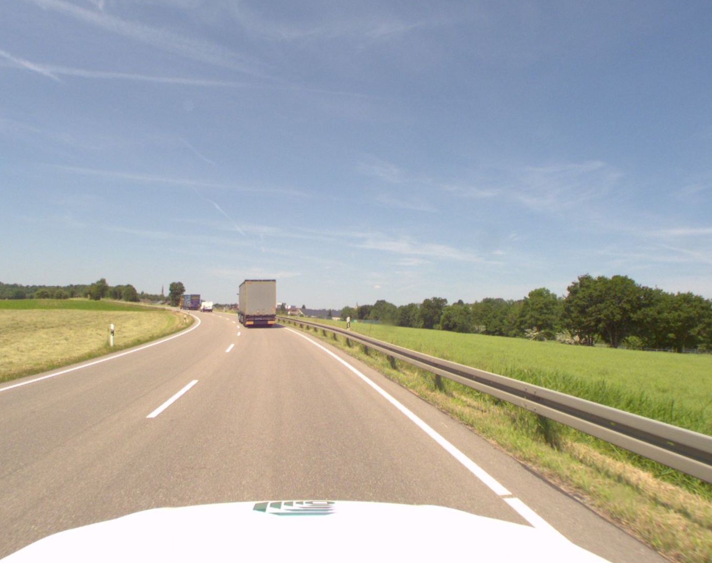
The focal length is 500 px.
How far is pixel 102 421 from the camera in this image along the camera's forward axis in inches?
255

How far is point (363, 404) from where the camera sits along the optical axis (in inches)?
317

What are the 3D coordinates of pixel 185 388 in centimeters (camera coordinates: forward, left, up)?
(964, 349, -212)

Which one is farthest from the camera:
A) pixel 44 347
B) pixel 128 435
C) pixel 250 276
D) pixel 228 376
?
pixel 250 276

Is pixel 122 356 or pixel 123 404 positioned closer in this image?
pixel 123 404

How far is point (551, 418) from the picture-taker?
583 cm

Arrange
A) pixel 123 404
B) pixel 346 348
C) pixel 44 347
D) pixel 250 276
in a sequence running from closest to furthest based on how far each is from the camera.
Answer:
pixel 123 404, pixel 346 348, pixel 44 347, pixel 250 276

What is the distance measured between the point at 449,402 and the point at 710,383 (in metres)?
18.4

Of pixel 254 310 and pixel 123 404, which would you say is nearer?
pixel 123 404

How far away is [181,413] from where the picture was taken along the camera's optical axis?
722 cm

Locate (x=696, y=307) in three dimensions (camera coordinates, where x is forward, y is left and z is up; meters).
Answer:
(84.49, -50.62, -4.21)

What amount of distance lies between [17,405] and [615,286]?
8932cm

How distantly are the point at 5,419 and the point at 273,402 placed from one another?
4102 millimetres

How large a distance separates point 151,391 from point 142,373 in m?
3.16

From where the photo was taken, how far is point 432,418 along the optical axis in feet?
23.2

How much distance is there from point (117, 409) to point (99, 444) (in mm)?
2151

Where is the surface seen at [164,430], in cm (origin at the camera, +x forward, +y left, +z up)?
(605, 248, -188)

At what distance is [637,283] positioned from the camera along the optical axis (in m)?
86.2

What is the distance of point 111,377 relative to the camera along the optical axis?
1127cm

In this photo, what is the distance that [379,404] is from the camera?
8.04m

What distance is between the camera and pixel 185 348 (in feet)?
65.8

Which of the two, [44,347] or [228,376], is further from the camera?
[44,347]

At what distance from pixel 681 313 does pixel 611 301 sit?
1058 cm
